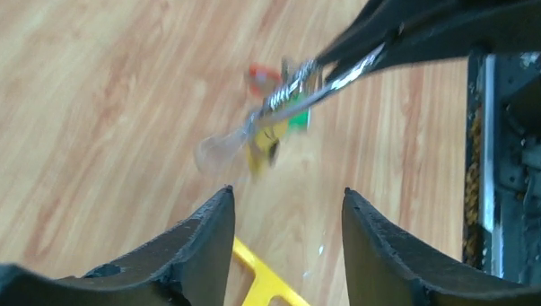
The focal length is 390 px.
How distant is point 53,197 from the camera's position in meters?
0.333

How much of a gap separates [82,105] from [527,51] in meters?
0.361

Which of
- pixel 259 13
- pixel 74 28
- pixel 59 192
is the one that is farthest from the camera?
pixel 259 13

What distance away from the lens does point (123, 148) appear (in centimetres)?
36.1

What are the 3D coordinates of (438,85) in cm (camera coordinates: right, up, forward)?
(20.2, 8.1, 45.4)

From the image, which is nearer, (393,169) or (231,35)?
(393,169)

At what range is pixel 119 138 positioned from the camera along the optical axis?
1.196 ft

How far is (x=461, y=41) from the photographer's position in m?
0.144

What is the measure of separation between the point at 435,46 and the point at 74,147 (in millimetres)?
316

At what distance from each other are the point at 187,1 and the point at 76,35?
124 millimetres

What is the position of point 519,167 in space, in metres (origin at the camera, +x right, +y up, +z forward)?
(0.275, -0.016, 0.412)

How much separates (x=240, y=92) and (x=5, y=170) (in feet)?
0.717

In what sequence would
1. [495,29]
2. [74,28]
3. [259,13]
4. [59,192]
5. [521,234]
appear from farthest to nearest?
1. [259,13]
2. [74,28]
3. [521,234]
4. [59,192]
5. [495,29]

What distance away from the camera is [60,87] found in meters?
0.378

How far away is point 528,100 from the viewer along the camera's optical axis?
1.339 feet

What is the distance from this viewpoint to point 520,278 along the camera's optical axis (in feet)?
1.191

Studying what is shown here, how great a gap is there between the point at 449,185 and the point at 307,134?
0.523 ft

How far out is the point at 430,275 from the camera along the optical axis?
0.073m

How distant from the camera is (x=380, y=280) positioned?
3.32 inches

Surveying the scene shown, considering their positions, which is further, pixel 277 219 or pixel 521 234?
pixel 521 234

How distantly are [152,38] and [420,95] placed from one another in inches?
12.06

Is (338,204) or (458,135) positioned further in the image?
(458,135)

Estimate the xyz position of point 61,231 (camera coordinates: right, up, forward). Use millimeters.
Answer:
(-169, -64, 322)
